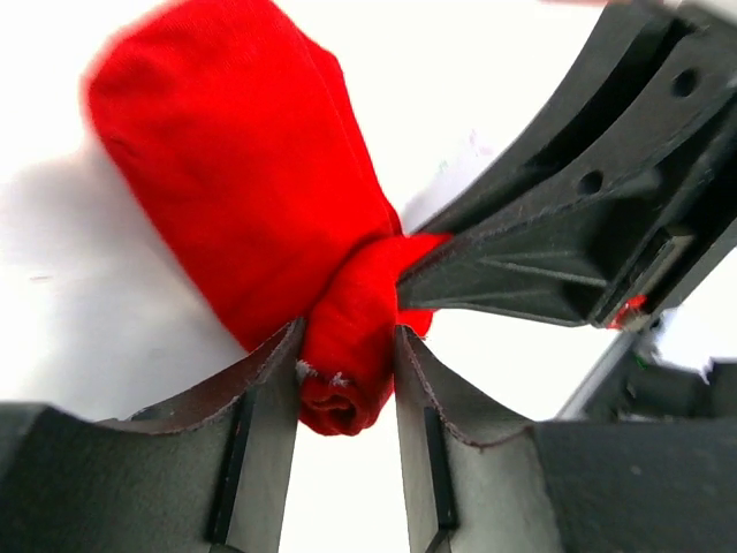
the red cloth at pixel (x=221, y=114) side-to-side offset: Left by 1.4in.
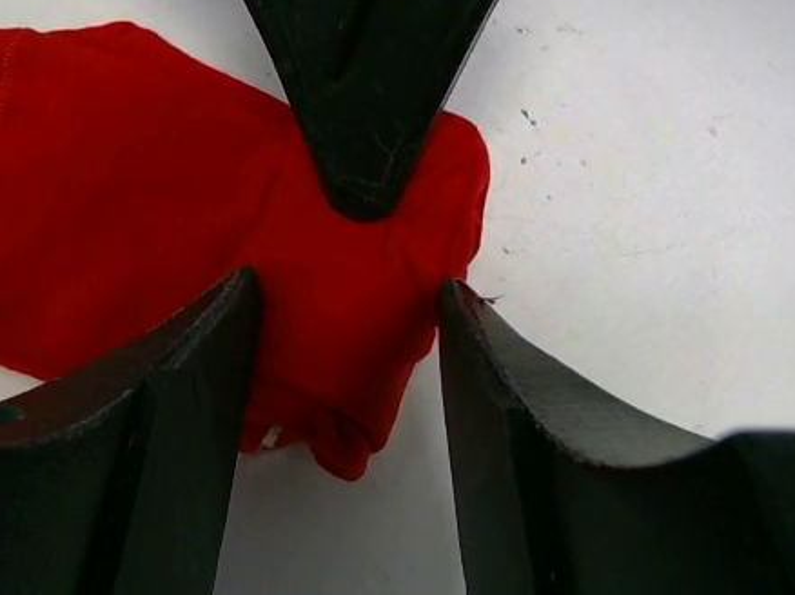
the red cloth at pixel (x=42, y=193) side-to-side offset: Left by 2.5in.
